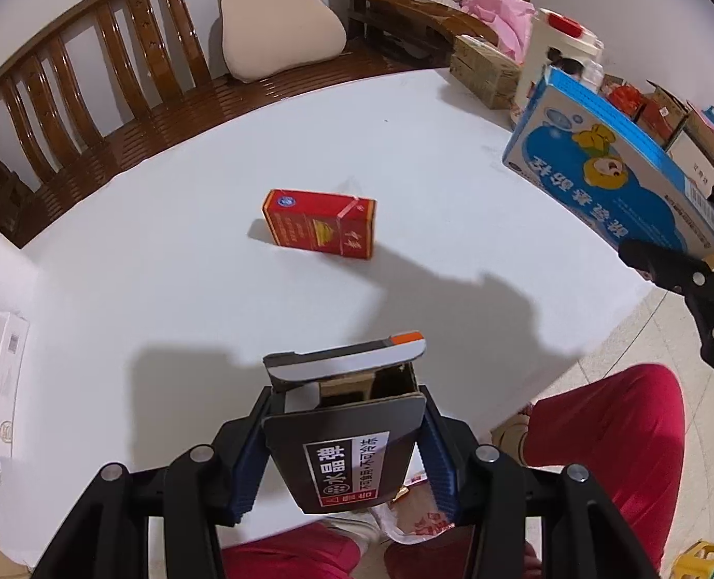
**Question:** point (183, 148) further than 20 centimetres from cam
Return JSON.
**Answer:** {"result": true}

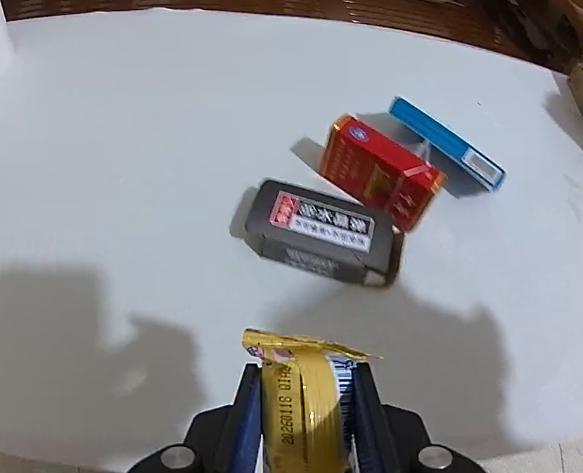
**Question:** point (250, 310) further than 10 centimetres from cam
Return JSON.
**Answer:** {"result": true}

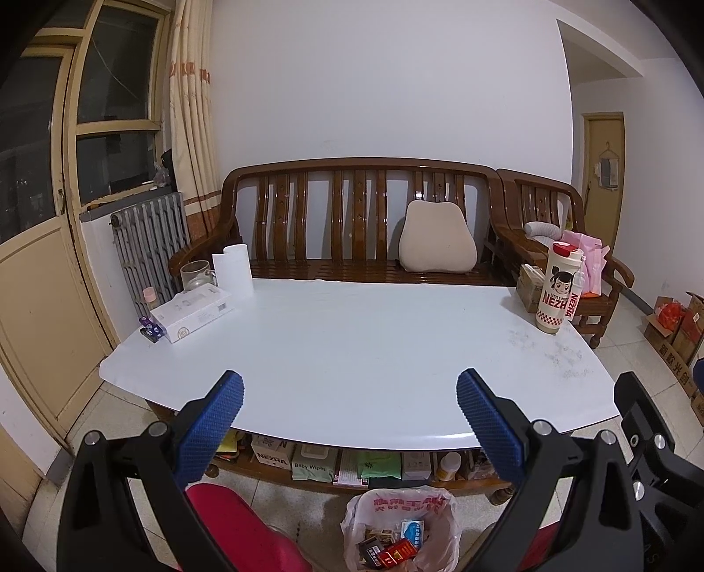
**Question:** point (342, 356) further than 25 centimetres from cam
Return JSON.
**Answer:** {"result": true}

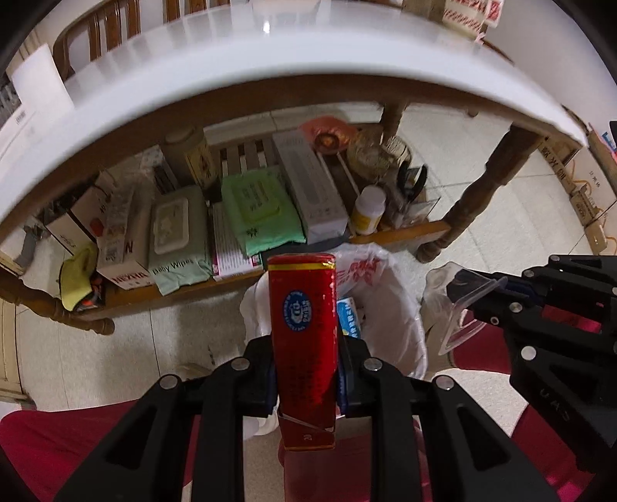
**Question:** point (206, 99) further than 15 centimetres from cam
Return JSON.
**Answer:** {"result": false}

